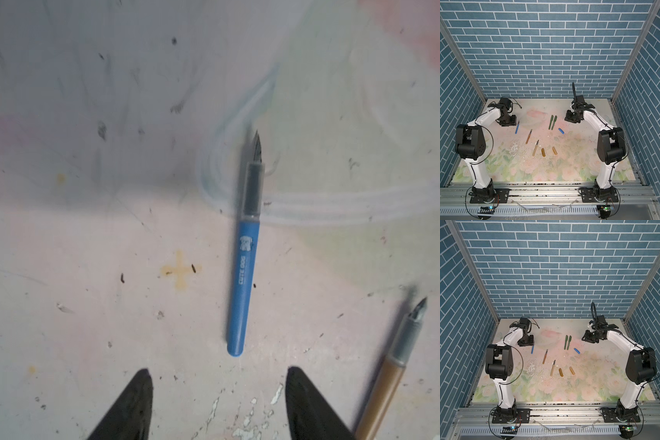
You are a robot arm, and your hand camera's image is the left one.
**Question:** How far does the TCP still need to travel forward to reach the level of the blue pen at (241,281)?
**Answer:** Roughly 6.2 cm ahead of the tips.

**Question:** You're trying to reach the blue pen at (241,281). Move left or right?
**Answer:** For the blue pen at (241,281), it's right.

